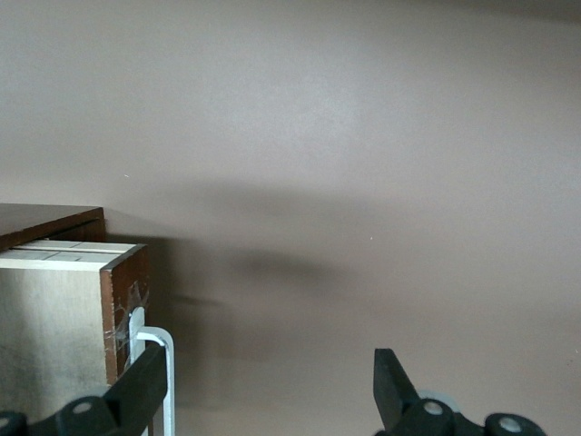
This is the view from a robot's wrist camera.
Tell me which of the point at (404, 148) and the point at (201, 418) is more distant from the lens.
Options: the point at (404, 148) | the point at (201, 418)
the point at (201, 418)
Where along the depth axis is the point at (35, 65), counting from the camera?
Options: 0.43 m | 0.20 m | 0.93 m
0.43 m
how far away is the point at (26, 278) from the camera in this shot
Options: 0.23 m | 0.36 m
0.36 m
What distance separates the point at (290, 76) from the camera?
Options: 0.26 m | 1.13 m | 0.69 m | 0.43 m
0.43 m
At what distance from the camera does the point at (559, 341) appear?
Options: 1.03 m | 0.12 m | 0.24 m | 0.50 m
0.50 m
